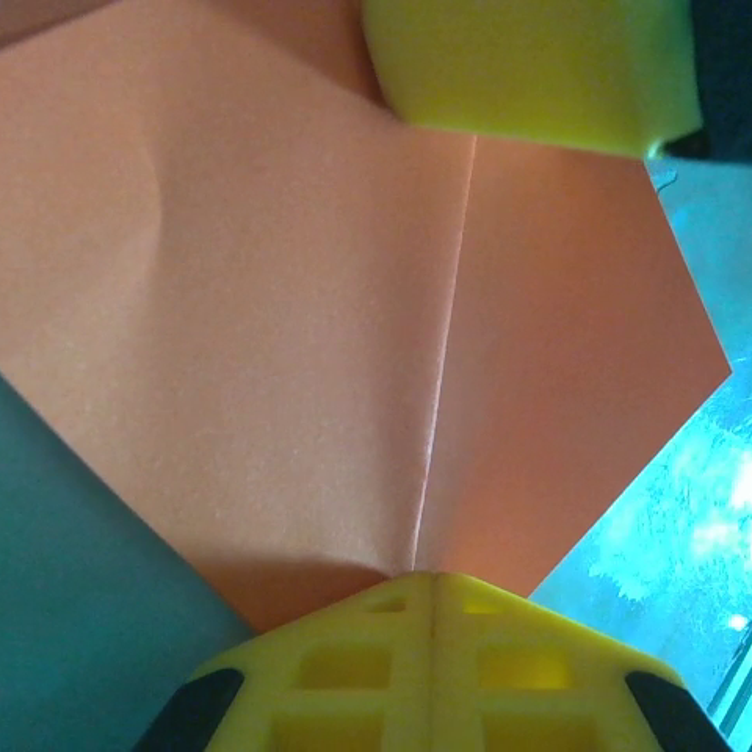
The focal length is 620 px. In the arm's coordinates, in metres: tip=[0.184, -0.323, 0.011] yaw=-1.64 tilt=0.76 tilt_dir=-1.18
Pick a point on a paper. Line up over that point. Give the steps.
Paper: pixel (198, 246)
Going straight down, the gripper lands at: (429, 604)
Offset right in the picture ~ -0.034 m
Offset up in the picture ~ 0.052 m
Picture right, in the arm's axes = (cos(yaw), sin(yaw)) = (cos(-1.64), sin(-1.64)) = (-0.069, -0.998)
Picture up, in the arm's axes = (-sin(yaw), cos(yaw)) = (0.998, -0.069)
Move = offset right * picture right + offset up * picture up = -0.034 * (-0.069, -0.998) + 0.052 * (0.998, -0.069) = (0.054, 0.030) m
New position = tip + move = (0.184, -0.323) + (0.054, 0.030) = (0.238, -0.293) m
Distance to move = sqrt(0.054**2 + 0.030**2) = 0.062 m
Lined up already (within 0.02 m)? 0.062 >= 0.02, so no
